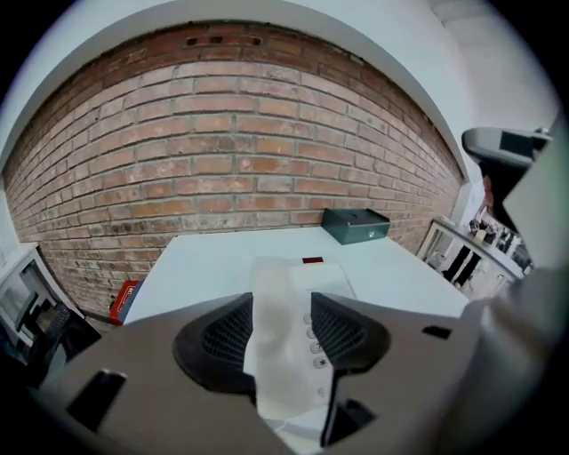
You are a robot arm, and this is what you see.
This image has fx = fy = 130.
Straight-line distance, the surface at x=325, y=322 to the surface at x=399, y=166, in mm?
The segment joining the surface at x=325, y=322 and the surface at x=399, y=166 has a length of 823 mm.
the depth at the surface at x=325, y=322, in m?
From where the picture was taken, the surface at x=325, y=322 is about 0.077 m away.
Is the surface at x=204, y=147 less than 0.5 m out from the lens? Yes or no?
Yes
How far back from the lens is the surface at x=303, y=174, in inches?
Looking through the camera, the surface at x=303, y=174 is about 16.8 in away.
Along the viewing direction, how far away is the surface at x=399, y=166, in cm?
The surface at x=399, y=166 is at a depth of 53.4 cm.
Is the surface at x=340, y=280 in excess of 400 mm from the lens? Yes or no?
No
